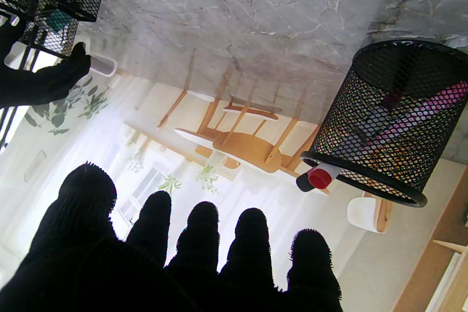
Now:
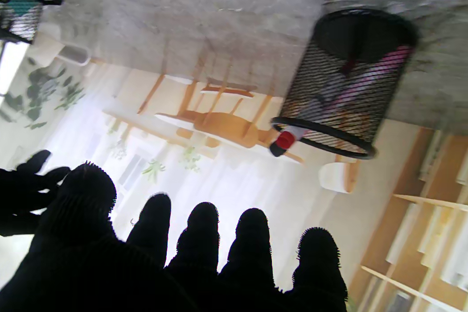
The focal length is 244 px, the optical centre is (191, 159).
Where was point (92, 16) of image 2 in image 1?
[121, 31]
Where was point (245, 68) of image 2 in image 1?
[272, 90]
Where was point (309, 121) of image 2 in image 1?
[348, 161]
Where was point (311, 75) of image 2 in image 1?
[350, 106]
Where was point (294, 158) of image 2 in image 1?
hidden
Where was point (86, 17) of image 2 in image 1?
[115, 32]
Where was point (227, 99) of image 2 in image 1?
[249, 119]
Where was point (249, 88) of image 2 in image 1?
[274, 110]
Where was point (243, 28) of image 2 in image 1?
[274, 51]
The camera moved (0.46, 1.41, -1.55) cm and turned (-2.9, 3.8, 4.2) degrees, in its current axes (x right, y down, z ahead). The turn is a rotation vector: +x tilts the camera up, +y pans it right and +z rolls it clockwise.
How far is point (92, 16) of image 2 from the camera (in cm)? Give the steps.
Same point in image 1: (121, 31)
Lens distortion: small
Corrected for the turn = (121, 31) rotated by (2.9, -3.8, -4.2) degrees = (91, 18)
Shift in y = 18 − 16 = 2 px, too small to triangulate
Estimated depth ≈ 43.6 cm
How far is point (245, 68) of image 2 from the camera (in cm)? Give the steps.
Same point in image 1: (272, 90)
Lens distortion: small
Corrected for the turn = (272, 90) rotated by (2.9, -3.8, -4.2) degrees = (250, 73)
Shift in x = 250 − 245 = 5 px, too small to triangulate
Estimated depth ≈ 40.1 cm
